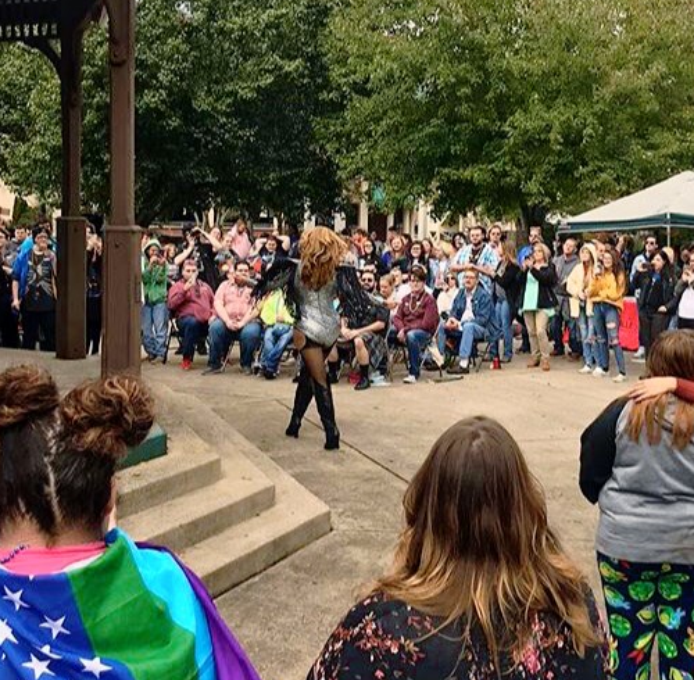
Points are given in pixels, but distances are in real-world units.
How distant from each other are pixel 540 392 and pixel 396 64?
10830 millimetres

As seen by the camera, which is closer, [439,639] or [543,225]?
[439,639]

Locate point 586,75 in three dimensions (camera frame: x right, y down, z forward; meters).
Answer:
(4.71, -5.21, 18.54)

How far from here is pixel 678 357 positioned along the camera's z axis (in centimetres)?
331

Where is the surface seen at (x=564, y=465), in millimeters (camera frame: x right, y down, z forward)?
(1773, 1024, 7836)

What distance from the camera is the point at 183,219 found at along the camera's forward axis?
3952 centimetres

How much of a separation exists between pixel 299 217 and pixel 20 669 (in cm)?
2553

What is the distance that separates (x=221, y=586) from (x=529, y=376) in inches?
306

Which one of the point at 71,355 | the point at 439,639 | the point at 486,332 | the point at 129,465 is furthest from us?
the point at 486,332

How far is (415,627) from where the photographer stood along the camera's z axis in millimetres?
1842

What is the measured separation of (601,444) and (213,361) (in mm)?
9283

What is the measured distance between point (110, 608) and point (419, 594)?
591 millimetres

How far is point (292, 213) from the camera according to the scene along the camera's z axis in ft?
87.0

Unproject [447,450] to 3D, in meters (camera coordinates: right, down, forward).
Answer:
(0.21, 0.22, 1.97)

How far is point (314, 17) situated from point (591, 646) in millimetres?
24551

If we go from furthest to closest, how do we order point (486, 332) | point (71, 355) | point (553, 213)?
point (553, 213) > point (486, 332) > point (71, 355)

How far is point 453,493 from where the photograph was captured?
1934 millimetres

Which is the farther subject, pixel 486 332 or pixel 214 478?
pixel 486 332

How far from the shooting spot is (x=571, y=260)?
1366 centimetres

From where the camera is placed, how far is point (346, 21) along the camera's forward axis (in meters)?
21.6

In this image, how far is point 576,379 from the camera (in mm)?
12061

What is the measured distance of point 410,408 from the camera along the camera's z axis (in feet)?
33.2

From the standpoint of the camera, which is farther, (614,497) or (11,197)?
(11,197)
